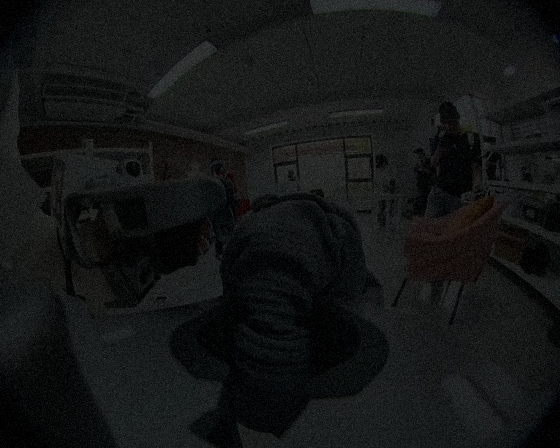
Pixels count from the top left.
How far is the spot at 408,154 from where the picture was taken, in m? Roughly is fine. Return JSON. {"answer_m": 3.4}
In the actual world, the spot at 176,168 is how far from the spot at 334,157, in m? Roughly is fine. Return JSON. {"answer_m": 4.7}
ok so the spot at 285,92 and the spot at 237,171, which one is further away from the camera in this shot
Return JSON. {"answer": "spot at 237,171"}
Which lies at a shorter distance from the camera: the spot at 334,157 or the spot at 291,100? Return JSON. {"answer": "spot at 291,100"}
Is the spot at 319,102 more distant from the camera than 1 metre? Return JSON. {"answer": true}
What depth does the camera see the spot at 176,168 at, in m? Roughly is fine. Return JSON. {"answer_m": 2.9}
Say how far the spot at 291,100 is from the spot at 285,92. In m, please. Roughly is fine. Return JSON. {"answer_m": 0.3}
